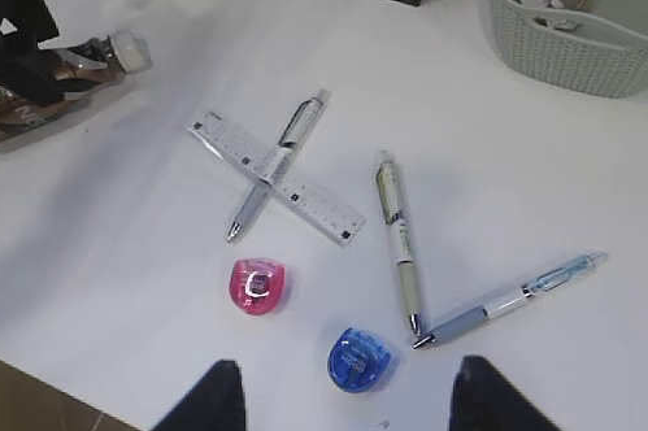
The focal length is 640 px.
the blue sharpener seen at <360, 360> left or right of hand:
right
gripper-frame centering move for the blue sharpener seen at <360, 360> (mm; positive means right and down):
(15, 178)
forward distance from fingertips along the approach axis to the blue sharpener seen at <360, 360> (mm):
260
